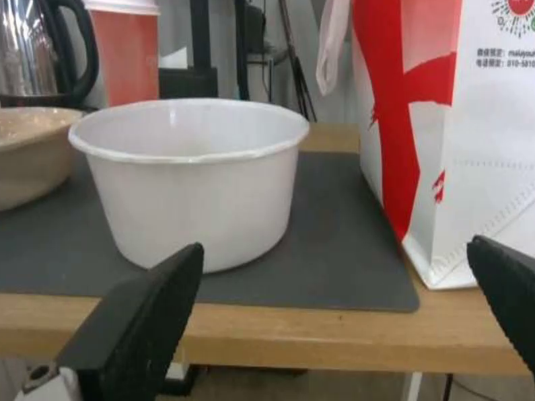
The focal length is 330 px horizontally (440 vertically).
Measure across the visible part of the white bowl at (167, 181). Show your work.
Real size ≈ 17.8 cm
Edge pixels: (93, 177), (292, 190)
Size in the image = sqrt((292 - 93)^2 + (190 - 177)^2) = 199 px
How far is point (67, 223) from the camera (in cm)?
36.8
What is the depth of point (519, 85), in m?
0.261
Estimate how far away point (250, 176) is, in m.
0.281
